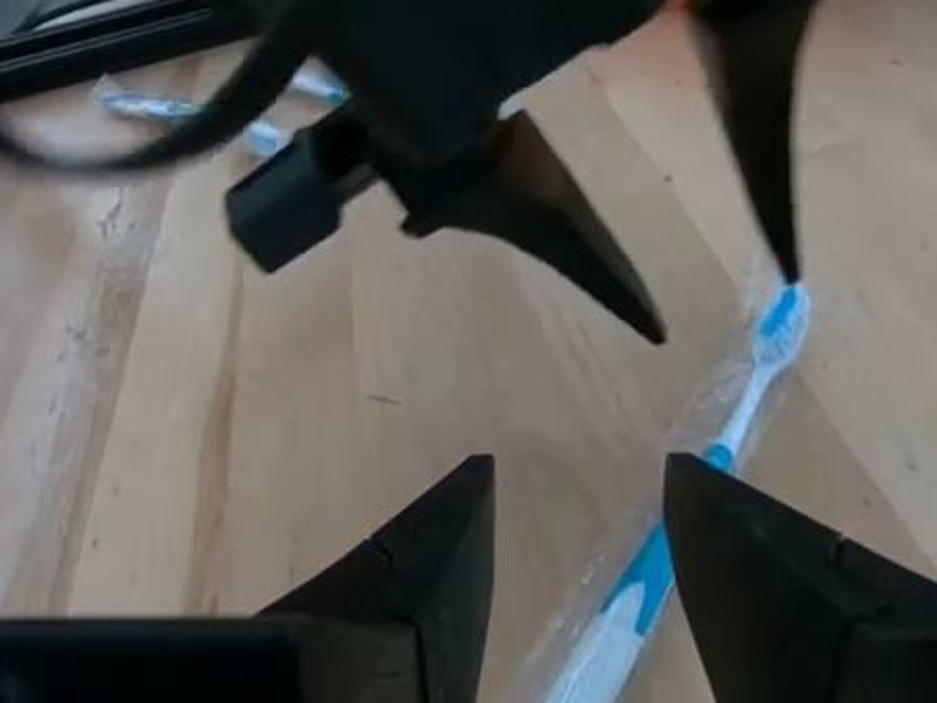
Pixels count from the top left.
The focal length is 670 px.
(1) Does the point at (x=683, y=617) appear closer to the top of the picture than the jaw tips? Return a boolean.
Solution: False.
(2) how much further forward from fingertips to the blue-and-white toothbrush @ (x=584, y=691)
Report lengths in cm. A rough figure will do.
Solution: 2 centimeters ahead.
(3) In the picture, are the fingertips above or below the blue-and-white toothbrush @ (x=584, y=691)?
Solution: The fingertips appear above the blue-and-white toothbrush @ (x=584, y=691) in the picture.
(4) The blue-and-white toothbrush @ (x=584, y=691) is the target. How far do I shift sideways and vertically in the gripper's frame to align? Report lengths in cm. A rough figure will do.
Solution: Move the gripper 1 centimeter to the right and 7 centimeters down.
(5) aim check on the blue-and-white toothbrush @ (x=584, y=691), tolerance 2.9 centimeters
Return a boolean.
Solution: false
